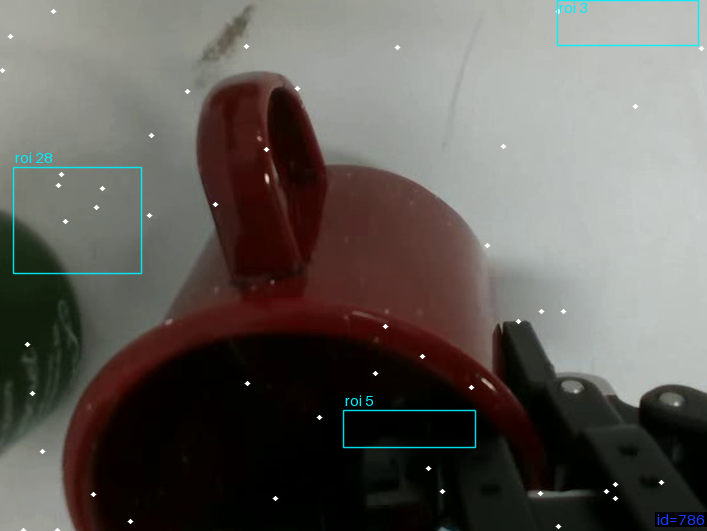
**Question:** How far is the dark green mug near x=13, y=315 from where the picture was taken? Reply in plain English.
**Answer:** Its depth is about 0.209 m.

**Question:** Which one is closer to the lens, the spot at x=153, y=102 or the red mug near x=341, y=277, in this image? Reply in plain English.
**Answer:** That would be the red mug near x=341, y=277.

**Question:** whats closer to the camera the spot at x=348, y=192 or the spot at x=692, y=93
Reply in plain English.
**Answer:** The spot at x=348, y=192 is closest.

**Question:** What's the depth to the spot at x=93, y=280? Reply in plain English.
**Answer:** 0.249 m from the camera.

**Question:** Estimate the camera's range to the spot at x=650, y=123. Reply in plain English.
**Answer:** 0.232 m.

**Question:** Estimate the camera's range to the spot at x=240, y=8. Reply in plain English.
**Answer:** I'd estimate 0.232 m.

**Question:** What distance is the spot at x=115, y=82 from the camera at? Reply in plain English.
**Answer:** 0.236 m, roughly.

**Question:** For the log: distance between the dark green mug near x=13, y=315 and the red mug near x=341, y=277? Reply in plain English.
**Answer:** roughly 0.113 m

